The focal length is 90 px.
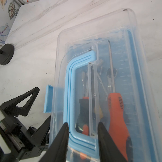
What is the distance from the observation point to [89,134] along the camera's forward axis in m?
0.117

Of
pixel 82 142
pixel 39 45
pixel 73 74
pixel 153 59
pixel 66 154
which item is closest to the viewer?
pixel 66 154

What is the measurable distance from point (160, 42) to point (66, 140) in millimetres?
280

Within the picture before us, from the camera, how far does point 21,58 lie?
42.5 centimetres

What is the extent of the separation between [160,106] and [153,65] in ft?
0.281

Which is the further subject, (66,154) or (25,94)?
(25,94)

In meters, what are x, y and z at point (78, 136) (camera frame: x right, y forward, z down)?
(-0.003, 0.122, 0.067)

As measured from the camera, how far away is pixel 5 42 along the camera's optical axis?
52.4cm

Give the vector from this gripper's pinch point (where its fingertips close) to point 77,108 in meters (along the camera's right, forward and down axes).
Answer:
(-0.006, 0.037, -0.009)

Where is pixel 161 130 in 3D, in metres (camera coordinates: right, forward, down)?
(0.154, 0.176, 0.088)

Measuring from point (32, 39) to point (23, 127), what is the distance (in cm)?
37.0

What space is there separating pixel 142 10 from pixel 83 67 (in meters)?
0.262

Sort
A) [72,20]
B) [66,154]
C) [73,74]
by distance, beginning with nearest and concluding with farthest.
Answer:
[66,154] < [73,74] < [72,20]

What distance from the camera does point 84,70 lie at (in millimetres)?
143

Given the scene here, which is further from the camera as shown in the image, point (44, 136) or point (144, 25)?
point (144, 25)

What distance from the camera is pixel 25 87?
0.370 metres

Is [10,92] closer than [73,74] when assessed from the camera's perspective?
No

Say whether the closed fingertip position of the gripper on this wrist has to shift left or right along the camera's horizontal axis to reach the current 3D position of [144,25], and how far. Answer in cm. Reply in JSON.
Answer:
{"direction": "right", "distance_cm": 17.2}

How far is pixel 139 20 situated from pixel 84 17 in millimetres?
183

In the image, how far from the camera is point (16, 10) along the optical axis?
1.942 ft

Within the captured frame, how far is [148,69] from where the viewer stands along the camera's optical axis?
0.694 ft

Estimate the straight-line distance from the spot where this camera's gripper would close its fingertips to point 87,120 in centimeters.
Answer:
2.8

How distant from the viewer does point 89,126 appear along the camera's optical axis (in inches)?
4.74

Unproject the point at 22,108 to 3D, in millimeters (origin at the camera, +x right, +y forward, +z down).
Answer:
(-152, 241, 66)

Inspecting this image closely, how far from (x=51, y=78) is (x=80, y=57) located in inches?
8.17

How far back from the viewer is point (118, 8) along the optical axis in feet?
0.917

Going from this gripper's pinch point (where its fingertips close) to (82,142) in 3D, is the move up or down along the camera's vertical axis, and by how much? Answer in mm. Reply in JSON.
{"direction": "down", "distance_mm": 26}
